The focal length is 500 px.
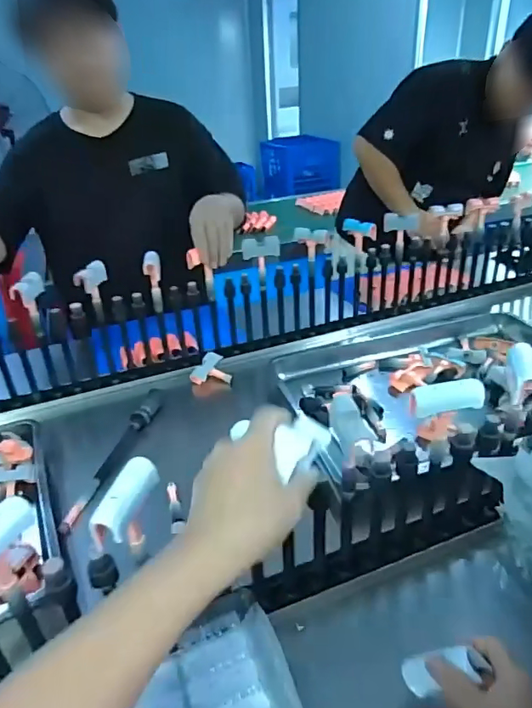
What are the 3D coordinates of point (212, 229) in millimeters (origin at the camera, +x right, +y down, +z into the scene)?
(-103, -238, 965)

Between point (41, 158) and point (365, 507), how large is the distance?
1065 millimetres

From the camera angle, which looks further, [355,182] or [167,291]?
[355,182]

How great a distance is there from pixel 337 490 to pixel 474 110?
138.3 centimetres

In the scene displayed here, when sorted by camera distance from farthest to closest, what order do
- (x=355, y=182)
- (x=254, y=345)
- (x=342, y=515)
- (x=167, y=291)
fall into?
(x=355, y=182) > (x=254, y=345) > (x=167, y=291) > (x=342, y=515)

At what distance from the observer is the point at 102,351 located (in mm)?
1015

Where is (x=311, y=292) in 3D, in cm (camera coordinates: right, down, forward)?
(10.0, -13.6, 111.3)

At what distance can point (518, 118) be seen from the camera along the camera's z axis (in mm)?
1409

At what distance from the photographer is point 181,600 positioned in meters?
0.309

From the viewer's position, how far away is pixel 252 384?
1081 mm

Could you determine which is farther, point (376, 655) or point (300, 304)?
point (300, 304)

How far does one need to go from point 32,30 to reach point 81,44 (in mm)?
111

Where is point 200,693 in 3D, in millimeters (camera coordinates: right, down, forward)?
(-62, 318, 472)

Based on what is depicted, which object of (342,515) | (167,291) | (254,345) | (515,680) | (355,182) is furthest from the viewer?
(355,182)

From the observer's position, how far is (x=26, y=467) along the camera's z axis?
798 millimetres

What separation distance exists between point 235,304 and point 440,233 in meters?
0.513

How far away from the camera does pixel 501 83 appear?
1.361 metres

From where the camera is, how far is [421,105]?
1.470 metres

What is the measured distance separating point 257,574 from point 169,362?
0.597m

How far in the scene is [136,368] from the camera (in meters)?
1.065

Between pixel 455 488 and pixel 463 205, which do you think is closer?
pixel 455 488

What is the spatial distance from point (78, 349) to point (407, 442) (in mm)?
685

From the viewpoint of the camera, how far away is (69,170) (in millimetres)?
1169
